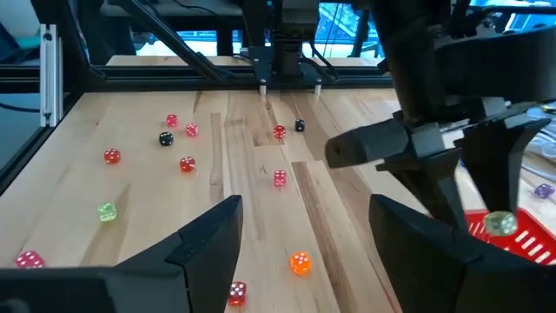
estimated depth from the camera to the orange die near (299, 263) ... 24.4 cm
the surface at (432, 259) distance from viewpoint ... 6.8 cm
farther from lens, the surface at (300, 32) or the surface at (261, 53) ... The surface at (261, 53)
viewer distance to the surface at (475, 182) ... 22.1 cm
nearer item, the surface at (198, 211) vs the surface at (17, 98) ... The surface at (198, 211)
